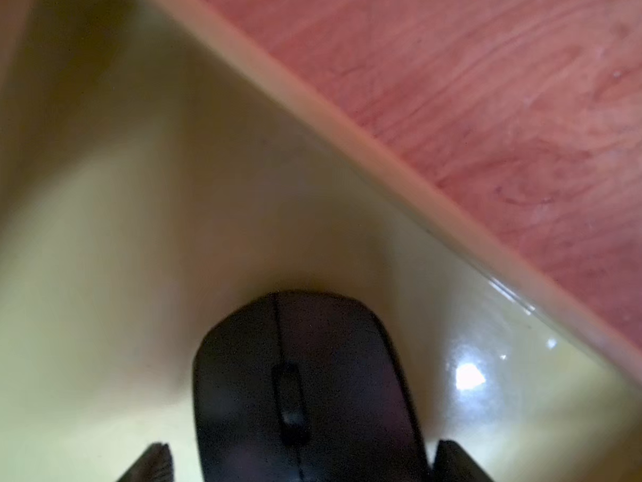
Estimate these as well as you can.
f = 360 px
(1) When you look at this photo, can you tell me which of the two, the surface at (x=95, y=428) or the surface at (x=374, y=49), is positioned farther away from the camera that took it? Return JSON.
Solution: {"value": "surface at (x=95, y=428)"}
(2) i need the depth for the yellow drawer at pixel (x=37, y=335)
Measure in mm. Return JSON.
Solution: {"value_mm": 113}
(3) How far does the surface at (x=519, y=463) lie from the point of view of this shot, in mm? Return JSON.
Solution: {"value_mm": 110}
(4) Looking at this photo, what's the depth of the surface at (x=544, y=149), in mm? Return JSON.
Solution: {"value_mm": 97}
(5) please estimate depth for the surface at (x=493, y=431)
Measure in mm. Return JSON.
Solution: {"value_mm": 109}
